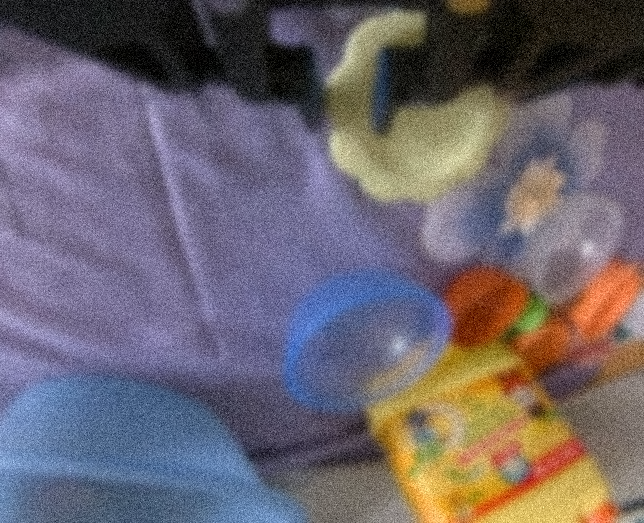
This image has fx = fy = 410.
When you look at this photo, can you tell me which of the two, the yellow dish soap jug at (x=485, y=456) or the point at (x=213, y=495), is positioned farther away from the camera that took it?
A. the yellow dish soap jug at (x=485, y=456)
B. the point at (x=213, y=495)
B
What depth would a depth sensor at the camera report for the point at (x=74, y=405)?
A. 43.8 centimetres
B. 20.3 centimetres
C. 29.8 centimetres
B
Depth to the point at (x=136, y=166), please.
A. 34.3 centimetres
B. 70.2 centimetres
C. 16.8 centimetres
C
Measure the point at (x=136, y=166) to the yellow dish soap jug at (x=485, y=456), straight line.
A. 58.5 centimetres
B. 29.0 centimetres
B
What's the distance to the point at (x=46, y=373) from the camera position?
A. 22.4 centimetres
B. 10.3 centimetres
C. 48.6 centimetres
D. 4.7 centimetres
A
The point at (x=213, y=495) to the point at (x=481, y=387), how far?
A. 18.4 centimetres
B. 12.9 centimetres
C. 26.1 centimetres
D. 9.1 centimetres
C
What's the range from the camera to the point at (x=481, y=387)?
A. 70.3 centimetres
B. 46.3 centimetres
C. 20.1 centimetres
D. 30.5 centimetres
D
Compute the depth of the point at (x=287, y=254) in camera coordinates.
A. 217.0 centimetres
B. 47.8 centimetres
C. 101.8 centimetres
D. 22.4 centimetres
D
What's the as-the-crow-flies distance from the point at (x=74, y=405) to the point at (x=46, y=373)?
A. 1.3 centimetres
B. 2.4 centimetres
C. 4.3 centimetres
C
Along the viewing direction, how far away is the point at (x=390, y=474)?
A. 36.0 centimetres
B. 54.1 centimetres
A
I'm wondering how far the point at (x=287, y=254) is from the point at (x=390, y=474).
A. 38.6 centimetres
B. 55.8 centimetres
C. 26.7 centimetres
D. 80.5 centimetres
C
